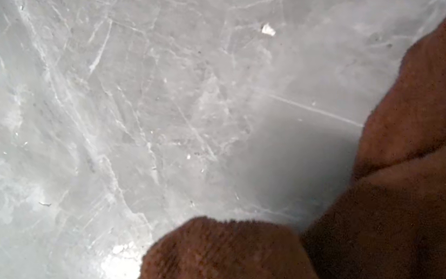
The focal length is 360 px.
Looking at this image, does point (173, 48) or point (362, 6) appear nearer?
point (362, 6)

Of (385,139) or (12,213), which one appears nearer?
(385,139)

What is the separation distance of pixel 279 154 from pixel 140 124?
0.07 meters

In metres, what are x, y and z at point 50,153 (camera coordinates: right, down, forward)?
(-0.094, 0.007, 0.187)

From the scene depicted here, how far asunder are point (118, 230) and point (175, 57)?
8.2 centimetres

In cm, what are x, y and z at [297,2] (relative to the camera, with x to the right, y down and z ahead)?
(2.9, -5.1, 15.7)

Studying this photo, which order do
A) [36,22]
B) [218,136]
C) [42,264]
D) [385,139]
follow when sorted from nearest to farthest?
[385,139] → [218,136] → [42,264] → [36,22]

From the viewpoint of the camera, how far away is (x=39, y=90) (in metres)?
0.19

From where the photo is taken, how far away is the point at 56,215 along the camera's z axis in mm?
181

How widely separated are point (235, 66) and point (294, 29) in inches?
1.06

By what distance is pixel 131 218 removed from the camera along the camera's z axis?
168mm

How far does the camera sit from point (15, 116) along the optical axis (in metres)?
0.20

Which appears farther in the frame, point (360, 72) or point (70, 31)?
point (70, 31)

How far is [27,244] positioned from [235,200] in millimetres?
120

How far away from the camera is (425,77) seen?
129 mm

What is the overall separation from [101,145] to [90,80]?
0.03 metres

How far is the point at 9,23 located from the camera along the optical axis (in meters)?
0.21

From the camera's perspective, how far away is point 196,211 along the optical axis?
15.9 cm

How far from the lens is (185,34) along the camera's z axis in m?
0.17

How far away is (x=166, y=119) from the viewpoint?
0.552ft

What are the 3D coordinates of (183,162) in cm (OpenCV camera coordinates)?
(-1.8, 1.0, 16.3)

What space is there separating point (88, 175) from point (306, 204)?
10.6 cm

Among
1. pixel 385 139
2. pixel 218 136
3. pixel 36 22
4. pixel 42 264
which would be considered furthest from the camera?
pixel 36 22
